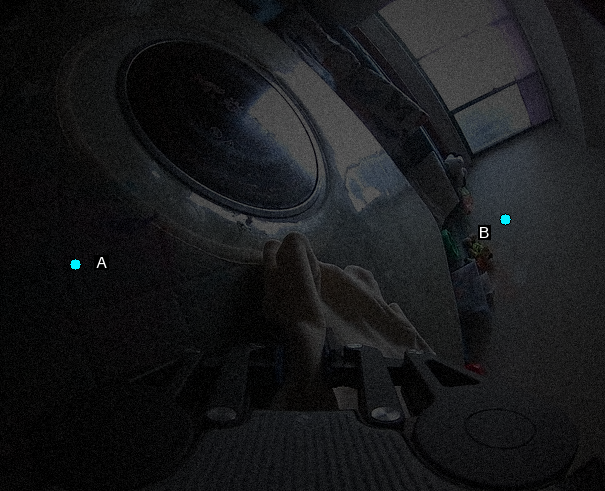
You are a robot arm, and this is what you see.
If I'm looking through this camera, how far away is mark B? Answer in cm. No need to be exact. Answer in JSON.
{"value_cm": 215}
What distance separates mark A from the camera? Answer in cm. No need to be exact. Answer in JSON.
{"value_cm": 10}
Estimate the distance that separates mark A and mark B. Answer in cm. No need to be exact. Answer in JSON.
{"value_cm": 291}
